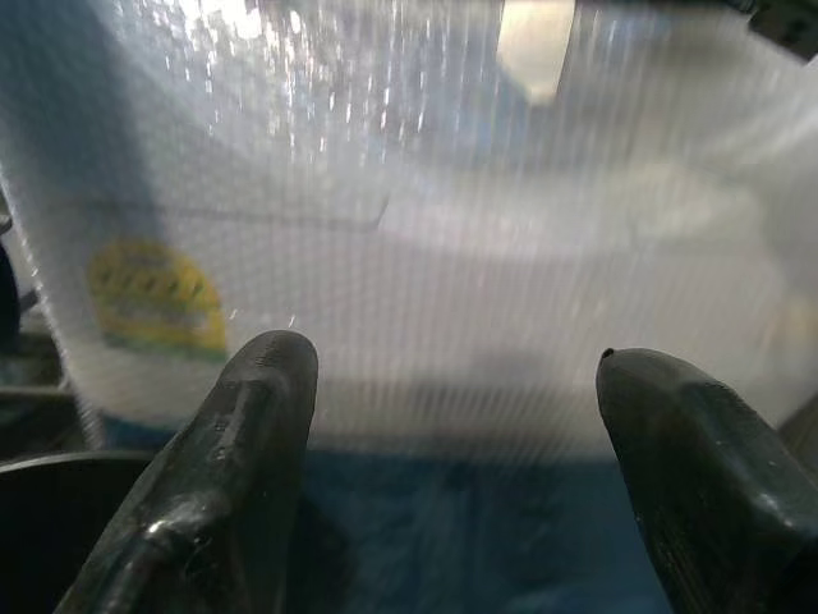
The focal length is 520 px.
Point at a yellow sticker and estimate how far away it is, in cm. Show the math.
Pixel: (155, 299)
Edges: (90, 291), (220, 303)
Size in pixels = sqrt((220 - 90)^2 + (303 - 291)^2) = 131 px
Real size: about 7.8 cm
Depth = focal length * real size / size in pixels = 520 * 7.8 / 131 = 31.0 cm
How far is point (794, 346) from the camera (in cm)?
33.9
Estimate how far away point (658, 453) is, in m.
0.078
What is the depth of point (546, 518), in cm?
40.2
